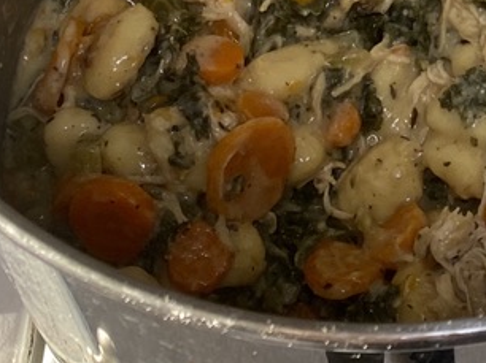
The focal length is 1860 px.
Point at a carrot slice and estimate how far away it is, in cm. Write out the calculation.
Position in the image: (250, 168)
Opposite edges: (223, 217), (277, 119)
Size in pixels = √((277 − 223)² + (217 − 119)²) = 112 px
Real size ≈ 3.3 cm
Depth = focal length × real size / size in pixels = 1860 × 3.3 / 112 = 54.8 cm
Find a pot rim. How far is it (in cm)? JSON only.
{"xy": [385, 332], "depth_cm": 37.3}
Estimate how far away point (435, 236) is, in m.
0.525
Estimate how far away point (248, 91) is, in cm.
56.2
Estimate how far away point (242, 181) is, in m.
0.541
